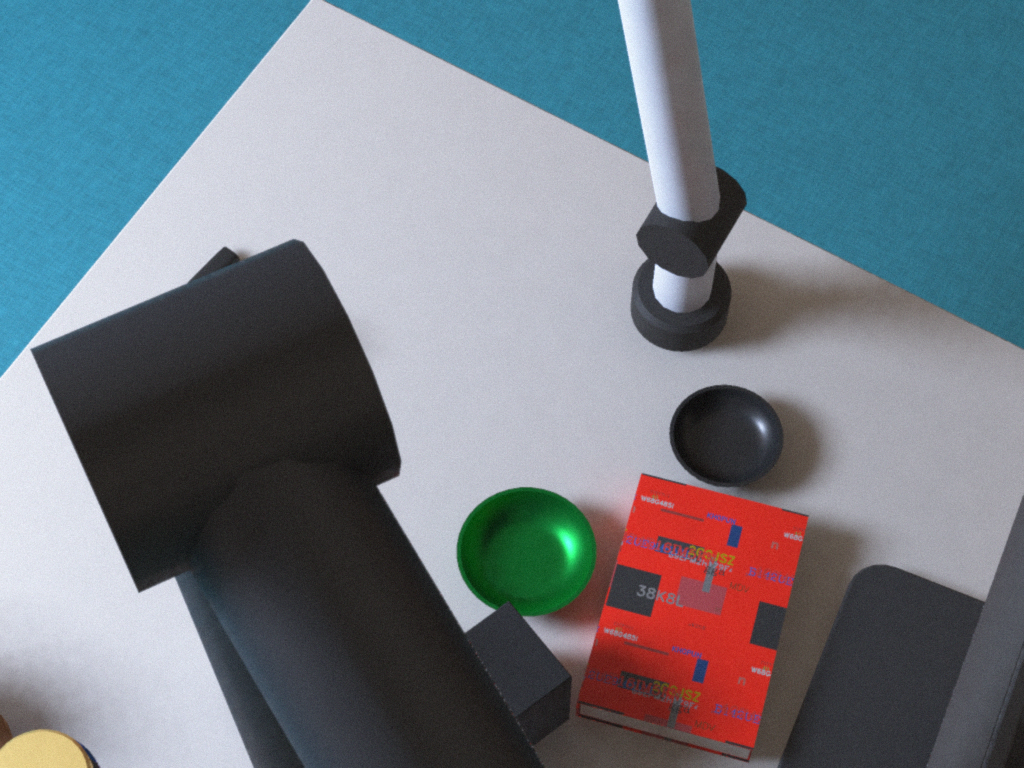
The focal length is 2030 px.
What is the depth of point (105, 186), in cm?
241.3
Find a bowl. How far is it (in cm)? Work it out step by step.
Position in the image: (726, 436)
Endpoints: (687, 397), (765, 474)
Span in pixels = √((765 - 687)² + (474 - 397)²) = 110 px
Physical span ≈ 7.8 cm
Distance from the camera = focal length × physical span / span in pixels = 2030 × 7.8 / 110 = 143.9 cm
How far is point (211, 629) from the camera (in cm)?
77.4
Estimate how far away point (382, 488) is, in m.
1.439
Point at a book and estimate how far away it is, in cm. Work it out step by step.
Position in the image: (693, 617)
Endpoints: (661, 738), (723, 494)
Span in pixels = √((723 - 661)² + (738 - 494)²) = 252 px
Physical span ≈ 17.5 cm
Distance from the camera = focal length × physical span / span in pixels = 2030 × 17.5 / 252 = 141.0 cm
